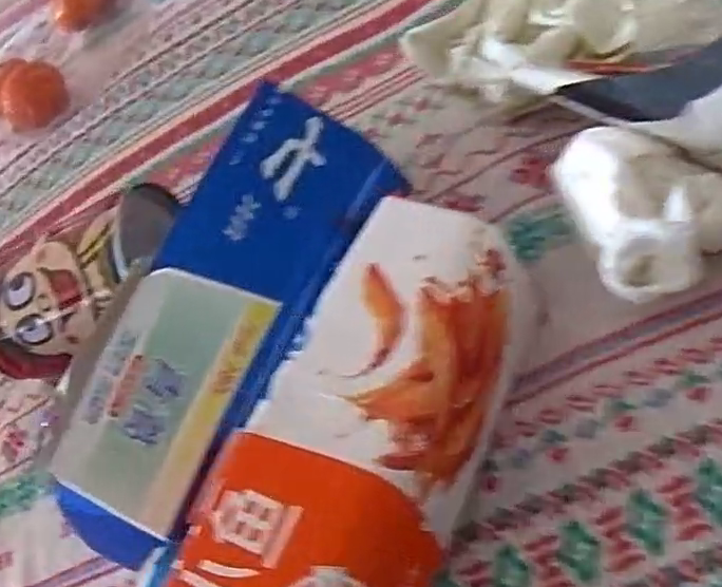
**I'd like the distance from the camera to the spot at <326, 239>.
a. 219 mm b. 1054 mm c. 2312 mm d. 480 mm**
a.

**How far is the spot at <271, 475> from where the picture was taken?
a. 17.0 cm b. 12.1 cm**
a.

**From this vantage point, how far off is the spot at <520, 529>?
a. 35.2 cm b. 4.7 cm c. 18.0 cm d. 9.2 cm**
c.

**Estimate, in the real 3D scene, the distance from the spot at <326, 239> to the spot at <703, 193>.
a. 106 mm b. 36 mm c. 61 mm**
a.

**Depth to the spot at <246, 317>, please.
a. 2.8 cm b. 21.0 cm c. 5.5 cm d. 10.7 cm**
b.

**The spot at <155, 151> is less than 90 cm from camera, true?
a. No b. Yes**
b.

